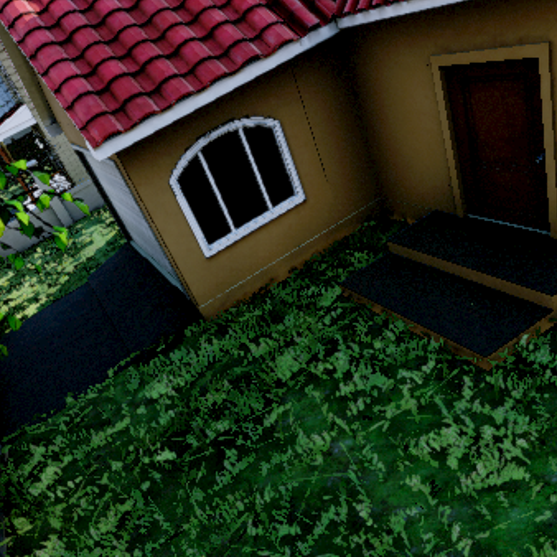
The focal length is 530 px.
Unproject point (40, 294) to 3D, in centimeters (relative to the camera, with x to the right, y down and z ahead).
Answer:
(-656, 50, 1442)

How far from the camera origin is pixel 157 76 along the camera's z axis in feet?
25.3

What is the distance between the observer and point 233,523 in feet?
16.8

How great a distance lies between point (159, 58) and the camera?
26.0 ft

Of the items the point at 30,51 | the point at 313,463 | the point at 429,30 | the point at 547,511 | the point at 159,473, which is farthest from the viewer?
the point at 30,51

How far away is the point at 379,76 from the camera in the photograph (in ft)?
28.1

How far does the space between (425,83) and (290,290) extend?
11.6 feet

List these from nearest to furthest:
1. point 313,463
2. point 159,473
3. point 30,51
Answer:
point 313,463 → point 159,473 → point 30,51

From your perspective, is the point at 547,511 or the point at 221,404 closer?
the point at 547,511

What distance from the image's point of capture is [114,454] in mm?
7121

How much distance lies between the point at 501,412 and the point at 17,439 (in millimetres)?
7582

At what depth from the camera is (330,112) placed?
9.25 metres

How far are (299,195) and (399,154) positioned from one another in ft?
5.61

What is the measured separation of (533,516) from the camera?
424cm

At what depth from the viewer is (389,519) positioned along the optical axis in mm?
4720

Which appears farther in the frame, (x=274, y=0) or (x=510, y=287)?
(x=274, y=0)

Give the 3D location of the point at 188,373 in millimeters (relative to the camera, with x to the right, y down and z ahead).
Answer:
(-1376, 1468, 7848)

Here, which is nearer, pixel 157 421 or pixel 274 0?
pixel 157 421

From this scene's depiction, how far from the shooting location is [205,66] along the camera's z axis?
7800mm

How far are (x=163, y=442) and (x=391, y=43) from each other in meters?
6.32

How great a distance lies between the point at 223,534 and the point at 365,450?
1811 mm

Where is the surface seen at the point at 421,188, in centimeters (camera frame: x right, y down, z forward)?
(226, -134, 896)

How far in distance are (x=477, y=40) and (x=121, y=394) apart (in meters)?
6.84
